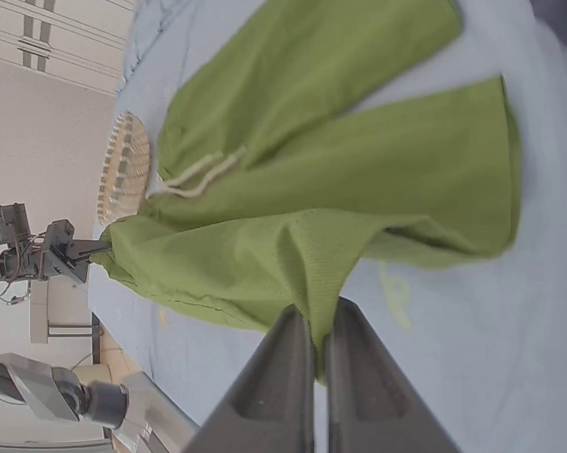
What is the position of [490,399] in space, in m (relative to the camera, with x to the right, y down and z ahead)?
(0.119, 0.112, 0.151)

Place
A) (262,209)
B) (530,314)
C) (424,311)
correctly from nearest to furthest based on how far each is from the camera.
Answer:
(530,314) < (424,311) < (262,209)

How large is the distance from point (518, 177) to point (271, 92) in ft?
0.83

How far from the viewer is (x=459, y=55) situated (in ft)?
0.54

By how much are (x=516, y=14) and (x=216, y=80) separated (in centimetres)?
38.9

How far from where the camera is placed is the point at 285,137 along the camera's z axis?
266 millimetres

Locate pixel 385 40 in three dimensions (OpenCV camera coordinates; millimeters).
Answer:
(76, -136, 186)

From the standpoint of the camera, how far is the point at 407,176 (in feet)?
0.58

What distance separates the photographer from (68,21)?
1.28 metres

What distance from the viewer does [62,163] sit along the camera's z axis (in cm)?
231.6

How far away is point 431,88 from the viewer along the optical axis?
0.18m

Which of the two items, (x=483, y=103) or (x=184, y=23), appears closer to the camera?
(x=483, y=103)

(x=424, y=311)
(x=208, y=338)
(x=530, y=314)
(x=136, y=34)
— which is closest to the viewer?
(x=530, y=314)

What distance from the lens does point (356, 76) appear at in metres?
0.21

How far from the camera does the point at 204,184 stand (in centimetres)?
37.3

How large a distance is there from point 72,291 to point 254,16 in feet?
11.76

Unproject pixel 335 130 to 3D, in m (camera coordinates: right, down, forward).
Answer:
(0.042, -0.076, 0.228)

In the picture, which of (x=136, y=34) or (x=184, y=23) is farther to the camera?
(x=136, y=34)

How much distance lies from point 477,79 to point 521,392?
0.20m

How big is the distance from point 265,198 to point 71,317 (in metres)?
3.67

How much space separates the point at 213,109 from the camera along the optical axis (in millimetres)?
361

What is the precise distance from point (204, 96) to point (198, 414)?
46.7 centimetres

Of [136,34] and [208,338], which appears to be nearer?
[208,338]
